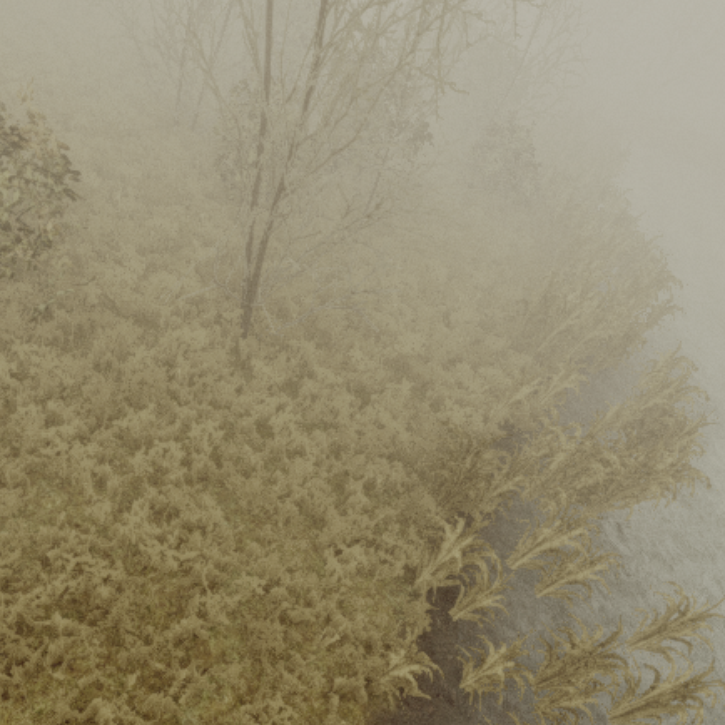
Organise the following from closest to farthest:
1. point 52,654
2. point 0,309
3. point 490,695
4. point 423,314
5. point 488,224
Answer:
point 52,654 < point 490,695 < point 0,309 < point 423,314 < point 488,224

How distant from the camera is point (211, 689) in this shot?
5.45 metres

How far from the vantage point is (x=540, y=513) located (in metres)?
9.47

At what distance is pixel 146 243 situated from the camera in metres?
10.3

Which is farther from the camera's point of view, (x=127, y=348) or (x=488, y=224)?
(x=488, y=224)

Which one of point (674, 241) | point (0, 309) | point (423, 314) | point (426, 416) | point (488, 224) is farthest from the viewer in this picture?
point (674, 241)

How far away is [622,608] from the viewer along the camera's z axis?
8.69 metres

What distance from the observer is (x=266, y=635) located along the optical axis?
5905 millimetres

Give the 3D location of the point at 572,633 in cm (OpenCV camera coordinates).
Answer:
(254, 334, 673)

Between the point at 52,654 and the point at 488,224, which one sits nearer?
the point at 52,654

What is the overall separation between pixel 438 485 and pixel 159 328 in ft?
17.2

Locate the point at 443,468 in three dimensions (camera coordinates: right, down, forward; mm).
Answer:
(1152, 1569, 7945)

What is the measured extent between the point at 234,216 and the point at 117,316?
465cm

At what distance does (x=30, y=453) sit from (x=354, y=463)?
4.49 meters

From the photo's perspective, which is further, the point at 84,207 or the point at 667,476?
the point at 84,207

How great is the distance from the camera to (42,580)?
543 cm

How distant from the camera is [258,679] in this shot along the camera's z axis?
18.8 ft

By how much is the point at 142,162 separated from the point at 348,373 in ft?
24.9

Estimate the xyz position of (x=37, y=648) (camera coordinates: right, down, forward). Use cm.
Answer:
(-333, 294, 507)

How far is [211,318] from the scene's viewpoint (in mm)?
9446

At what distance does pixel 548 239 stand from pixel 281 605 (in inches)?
610

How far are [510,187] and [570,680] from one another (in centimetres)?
1622

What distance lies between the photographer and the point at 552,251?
18.5 metres
